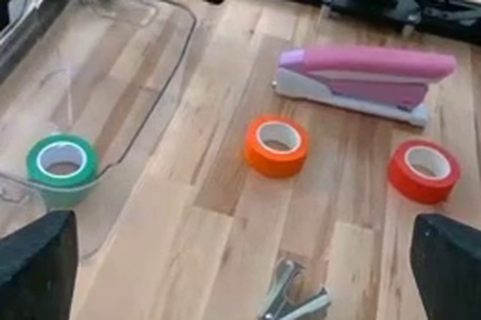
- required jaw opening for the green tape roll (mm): 57
